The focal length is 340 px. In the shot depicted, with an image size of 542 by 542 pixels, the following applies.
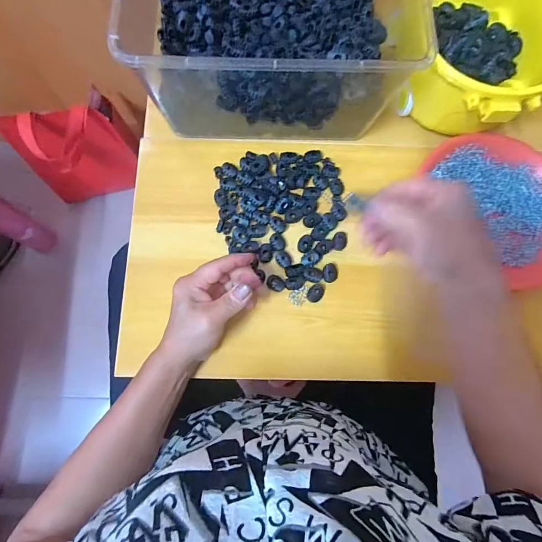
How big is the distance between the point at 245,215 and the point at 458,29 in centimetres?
37.4

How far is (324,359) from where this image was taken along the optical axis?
392mm

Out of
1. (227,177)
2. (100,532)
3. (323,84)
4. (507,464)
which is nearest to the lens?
(100,532)

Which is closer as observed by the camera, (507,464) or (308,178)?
(507,464)

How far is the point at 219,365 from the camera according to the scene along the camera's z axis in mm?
381

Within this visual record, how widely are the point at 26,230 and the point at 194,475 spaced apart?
862 mm

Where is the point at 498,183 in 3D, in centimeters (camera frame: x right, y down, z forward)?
(27.9, -10.8, 42.6)

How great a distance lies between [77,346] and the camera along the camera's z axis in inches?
34.07

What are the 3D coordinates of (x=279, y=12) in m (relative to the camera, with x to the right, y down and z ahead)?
(0.010, -0.320, 0.423)

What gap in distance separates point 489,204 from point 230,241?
32.3 cm

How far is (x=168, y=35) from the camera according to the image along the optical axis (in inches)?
15.40

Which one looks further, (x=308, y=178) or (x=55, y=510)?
(x=308, y=178)

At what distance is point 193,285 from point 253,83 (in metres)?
0.221

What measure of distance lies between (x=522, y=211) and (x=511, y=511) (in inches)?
13.15

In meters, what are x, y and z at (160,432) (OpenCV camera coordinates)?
(-0.114, 0.167, 0.348)

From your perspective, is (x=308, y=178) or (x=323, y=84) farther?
(x=308, y=178)

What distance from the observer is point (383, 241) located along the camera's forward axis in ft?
1.022

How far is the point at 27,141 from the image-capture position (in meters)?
0.628

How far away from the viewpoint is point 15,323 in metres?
0.854

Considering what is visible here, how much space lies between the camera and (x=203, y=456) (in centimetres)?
25.1

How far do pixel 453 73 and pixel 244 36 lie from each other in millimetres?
239

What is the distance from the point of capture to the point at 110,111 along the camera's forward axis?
0.737m

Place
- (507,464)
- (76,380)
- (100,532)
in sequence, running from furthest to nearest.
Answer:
(76,380) > (507,464) > (100,532)
